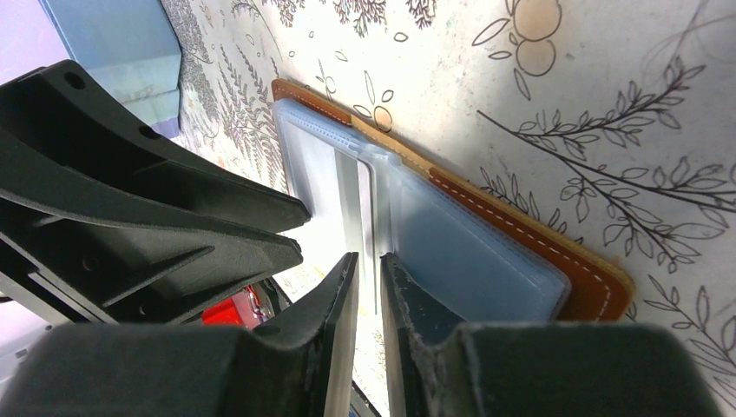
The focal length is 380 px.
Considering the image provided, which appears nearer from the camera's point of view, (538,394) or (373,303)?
(538,394)

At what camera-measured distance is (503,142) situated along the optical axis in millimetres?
92

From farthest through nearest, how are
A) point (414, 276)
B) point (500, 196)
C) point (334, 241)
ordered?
point (334, 241)
point (414, 276)
point (500, 196)

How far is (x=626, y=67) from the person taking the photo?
65mm

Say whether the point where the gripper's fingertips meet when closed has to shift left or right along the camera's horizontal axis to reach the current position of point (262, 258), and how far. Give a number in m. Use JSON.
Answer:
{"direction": "left", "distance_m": 0.045}

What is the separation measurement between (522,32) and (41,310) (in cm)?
19.2

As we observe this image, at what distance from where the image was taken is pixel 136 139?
162mm

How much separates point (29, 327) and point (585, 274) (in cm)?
47.0

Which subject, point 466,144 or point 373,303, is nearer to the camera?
point 466,144

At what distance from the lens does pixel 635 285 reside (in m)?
0.079

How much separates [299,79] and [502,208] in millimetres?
107

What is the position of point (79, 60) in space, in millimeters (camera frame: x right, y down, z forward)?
(-207, -108, 263)

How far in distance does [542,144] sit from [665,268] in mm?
35

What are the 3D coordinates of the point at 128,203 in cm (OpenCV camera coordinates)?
(-9.0, -0.3, 13.8)

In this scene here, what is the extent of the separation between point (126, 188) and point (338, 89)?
0.109 meters

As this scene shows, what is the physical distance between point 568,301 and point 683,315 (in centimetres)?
2.2

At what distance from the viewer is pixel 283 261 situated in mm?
158

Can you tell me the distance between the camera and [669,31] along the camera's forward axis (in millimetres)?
58

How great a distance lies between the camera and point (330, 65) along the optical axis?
0.454 ft

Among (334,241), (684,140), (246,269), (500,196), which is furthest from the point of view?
(334,241)

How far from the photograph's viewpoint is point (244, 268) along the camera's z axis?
0.159 m

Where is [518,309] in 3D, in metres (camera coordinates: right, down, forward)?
(0.038, 0.025, 0.098)

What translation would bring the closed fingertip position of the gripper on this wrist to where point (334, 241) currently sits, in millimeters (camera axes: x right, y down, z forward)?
(-17, -4, 33)

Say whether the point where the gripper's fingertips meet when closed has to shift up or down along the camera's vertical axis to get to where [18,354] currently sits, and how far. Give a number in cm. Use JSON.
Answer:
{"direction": "down", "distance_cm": 11.3}

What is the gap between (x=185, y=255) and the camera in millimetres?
151

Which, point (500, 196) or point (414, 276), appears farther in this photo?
point (414, 276)

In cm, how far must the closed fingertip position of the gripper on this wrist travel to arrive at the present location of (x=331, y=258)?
5.3
